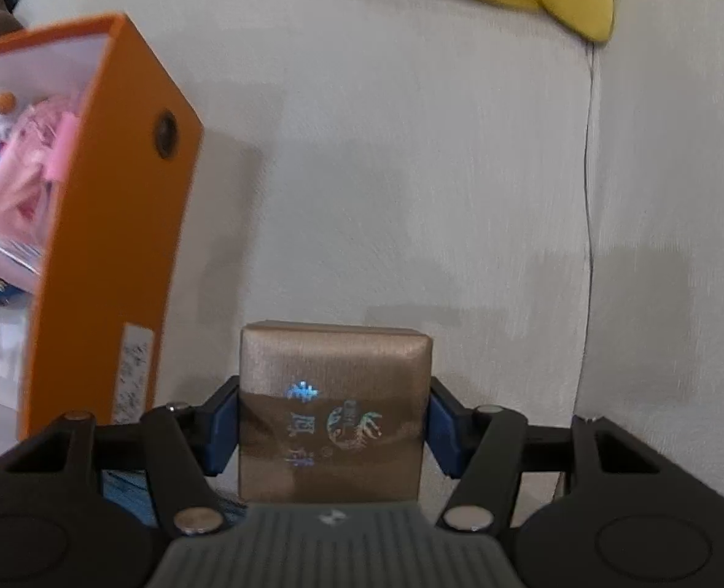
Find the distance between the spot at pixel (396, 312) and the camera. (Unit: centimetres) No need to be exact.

It's roughly 27 centimetres from the lens.

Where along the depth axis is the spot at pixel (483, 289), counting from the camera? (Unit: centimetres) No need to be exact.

I'd estimate 28 centimetres.

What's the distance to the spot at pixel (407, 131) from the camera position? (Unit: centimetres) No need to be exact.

It's roughly 30 centimetres from the lens.

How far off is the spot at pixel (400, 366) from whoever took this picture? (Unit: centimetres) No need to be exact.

Estimated at 12 centimetres.

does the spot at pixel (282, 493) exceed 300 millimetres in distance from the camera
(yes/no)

No

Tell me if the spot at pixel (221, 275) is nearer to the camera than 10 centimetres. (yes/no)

No

